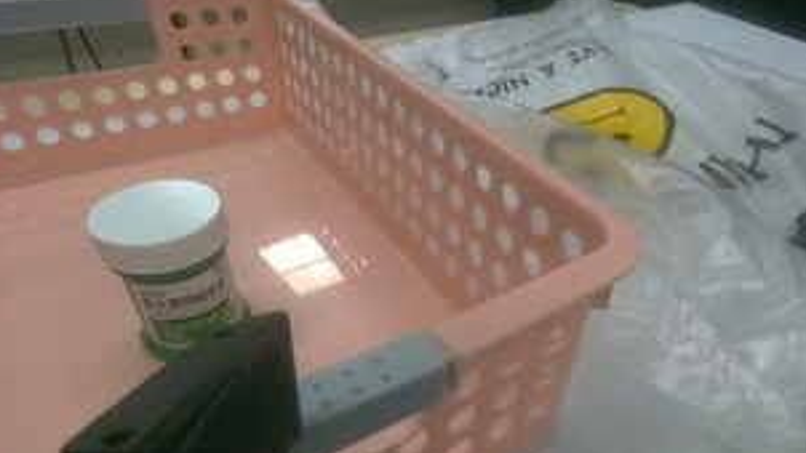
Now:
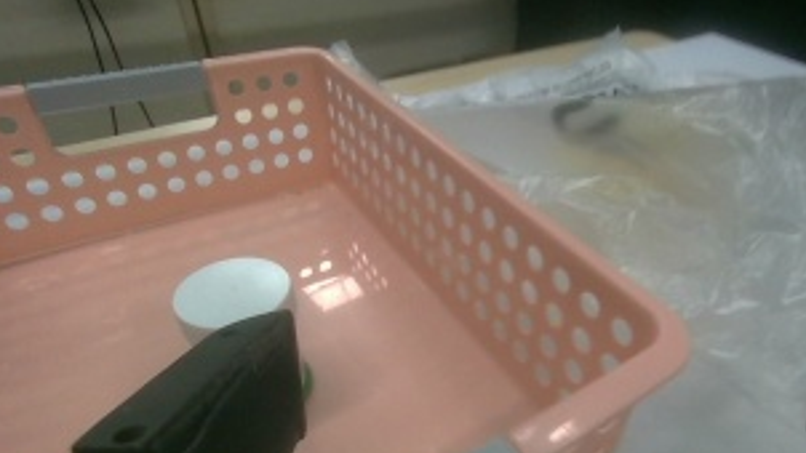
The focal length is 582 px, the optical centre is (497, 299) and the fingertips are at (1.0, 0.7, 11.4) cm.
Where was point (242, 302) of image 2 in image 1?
[167, 222]
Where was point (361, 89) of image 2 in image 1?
[313, 20]
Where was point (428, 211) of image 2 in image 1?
[380, 145]
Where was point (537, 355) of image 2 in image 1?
[489, 287]
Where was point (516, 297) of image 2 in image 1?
[467, 225]
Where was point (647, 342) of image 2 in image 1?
[595, 249]
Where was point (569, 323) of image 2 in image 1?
[520, 245]
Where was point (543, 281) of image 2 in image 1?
[492, 202]
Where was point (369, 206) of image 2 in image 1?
[323, 150]
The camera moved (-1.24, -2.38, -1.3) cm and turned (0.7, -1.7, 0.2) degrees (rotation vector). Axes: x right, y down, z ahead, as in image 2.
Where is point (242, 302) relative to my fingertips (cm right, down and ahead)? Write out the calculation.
Match in image 1: (167, 222)
Lens distortion: small
Without the rotation = (167, 222) rotated by (-0.7, 1.7, -0.2) degrees = (190, 232)
Shift in y = 232 - 302 = -70 px
Pixels from centre = 232 - 299 = -67 px
Depth = (focal length · move down - pixels from centre · move ahead) / shift = (582 · (-2.38) - (-67) · (-1.3)) / (-70) = (-1385.16 - 87.1) / (-70) = -1472.26 / (-70) = 21.0 cm
Right of the camera = (x - centre x) · depth / focal length = (242 - 497) · 21.0 / 582 = -9.2 cm
Down from the camera = (y - centre y) · depth / focal length = (302 - 299) · 21.0 / 582 = 0.1 cm
Offset = (right, down, depth) - fingertips = (-9.2, 0.1, 21.0) - (1.0, 0.7, 11.4) = (-10.2, -0.6, 9.6) cm
Would the fingertips close on that exact spot? no
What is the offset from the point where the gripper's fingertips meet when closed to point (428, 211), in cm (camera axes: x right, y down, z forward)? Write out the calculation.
Match in image 1: (380, 145)
Lens distortion: small
Without the rotation = (380, 145) rotated by (-0.7, 1.7, -0.2) degrees = (398, 154)
Shift in y = 154 - 211 = -57 px
Pixels from centre = 154 - 299 = -145 px
Depth = (focal length · move down - pixels from centre · move ahead) / shift = (582 · (-2.38) - (-145) · (-1.3)) / (-57) = (-1385.16 - 188.5) / (-57) = -1573.66 / (-57) = 27.6 cm
Right of the camera = (x - centre x) · depth / focal length = (428 - 497) · 27.6 / 582 = -3.3 cm
Down from the camera = (y - centre y) · depth / focal length = (211 - 299) · 27.6 / 582 = -4.2 cm
Offset = (right, down, depth) - fingertips = (-3.3, -4.2, 27.6) - (1.0, 0.7, 11.4) = (-4.3, -4.9, 16.2) cm
Would the fingertips close on that exact spot? no
